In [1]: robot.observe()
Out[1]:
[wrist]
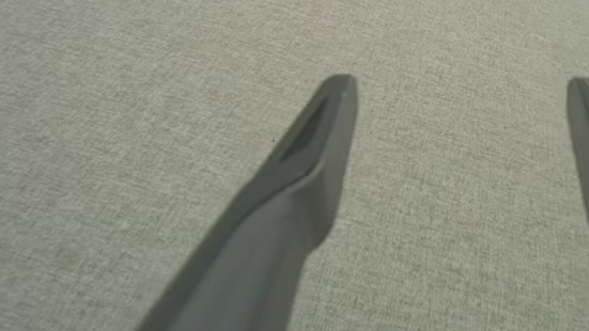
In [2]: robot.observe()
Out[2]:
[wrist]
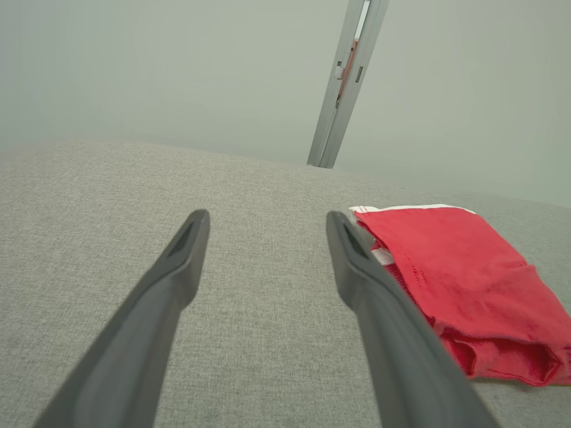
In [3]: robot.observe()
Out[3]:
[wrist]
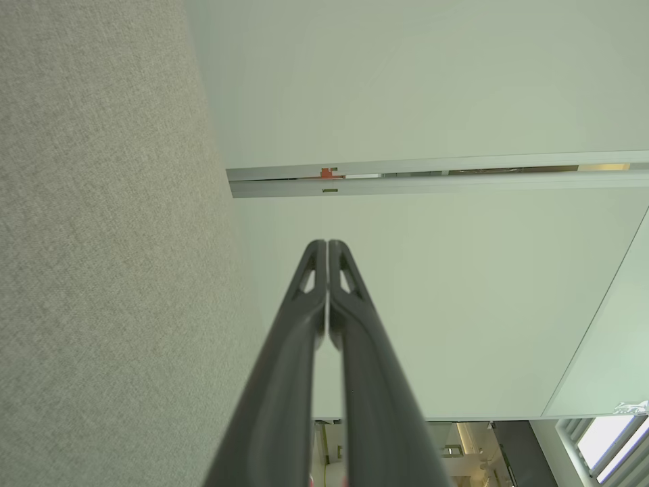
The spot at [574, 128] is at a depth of 656 millimetres.
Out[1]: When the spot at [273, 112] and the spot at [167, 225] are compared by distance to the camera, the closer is the spot at [167, 225].
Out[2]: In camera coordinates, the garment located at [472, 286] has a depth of 221 millimetres.
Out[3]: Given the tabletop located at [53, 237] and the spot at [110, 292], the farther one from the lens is the spot at [110, 292].
